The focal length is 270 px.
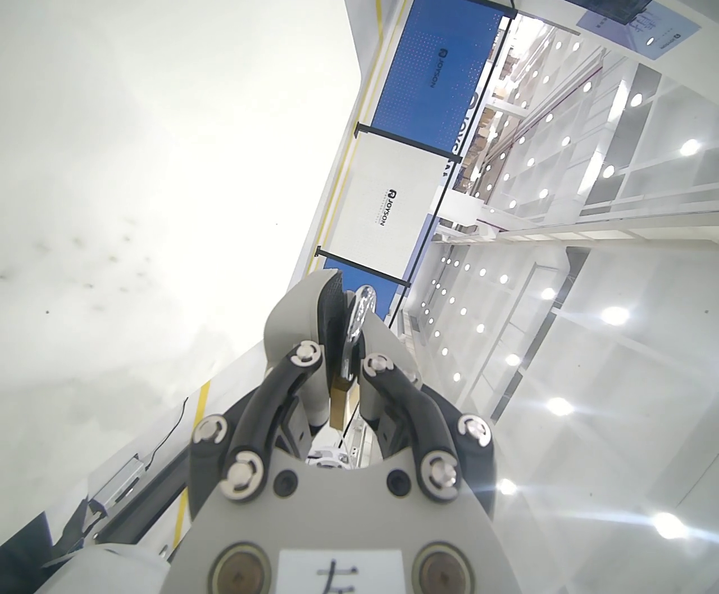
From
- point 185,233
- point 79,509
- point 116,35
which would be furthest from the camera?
point 79,509

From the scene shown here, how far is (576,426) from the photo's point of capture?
5.04m

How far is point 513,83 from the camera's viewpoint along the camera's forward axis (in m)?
7.25

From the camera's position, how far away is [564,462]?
198.01 inches

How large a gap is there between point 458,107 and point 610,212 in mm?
4839

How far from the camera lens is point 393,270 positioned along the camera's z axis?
3197 mm

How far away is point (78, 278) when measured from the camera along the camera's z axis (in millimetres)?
173

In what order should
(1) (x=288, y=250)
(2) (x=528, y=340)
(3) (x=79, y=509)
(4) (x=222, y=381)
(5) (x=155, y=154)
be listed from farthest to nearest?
(2) (x=528, y=340)
(4) (x=222, y=381)
(3) (x=79, y=509)
(1) (x=288, y=250)
(5) (x=155, y=154)

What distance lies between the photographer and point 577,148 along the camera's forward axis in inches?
230.98

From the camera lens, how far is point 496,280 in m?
8.08

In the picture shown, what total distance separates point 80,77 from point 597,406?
711.0 cm

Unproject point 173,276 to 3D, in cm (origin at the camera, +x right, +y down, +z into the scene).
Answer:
(-17.5, -2.0, 26.3)

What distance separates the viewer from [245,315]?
18.87 inches

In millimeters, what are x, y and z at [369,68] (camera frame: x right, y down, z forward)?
(193, -2229, 2537)

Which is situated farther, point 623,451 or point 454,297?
point 454,297

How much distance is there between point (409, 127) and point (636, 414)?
19.408 feet

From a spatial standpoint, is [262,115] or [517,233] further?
[517,233]

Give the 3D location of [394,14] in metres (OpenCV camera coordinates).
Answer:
(0.451, -2.861, 2.541)

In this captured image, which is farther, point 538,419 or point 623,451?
point 538,419

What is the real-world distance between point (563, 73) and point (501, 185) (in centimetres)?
302.8

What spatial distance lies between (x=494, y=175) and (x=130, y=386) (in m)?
10.41

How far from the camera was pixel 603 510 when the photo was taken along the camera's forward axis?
13.720 feet

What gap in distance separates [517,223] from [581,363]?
399.5cm
